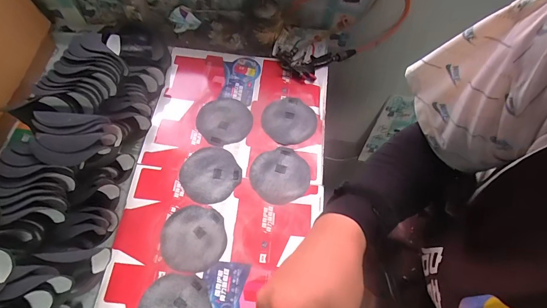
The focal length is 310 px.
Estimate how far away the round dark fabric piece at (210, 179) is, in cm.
77.9
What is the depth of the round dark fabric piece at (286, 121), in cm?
85.5
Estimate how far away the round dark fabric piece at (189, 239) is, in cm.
71.0
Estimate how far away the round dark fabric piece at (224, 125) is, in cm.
84.9
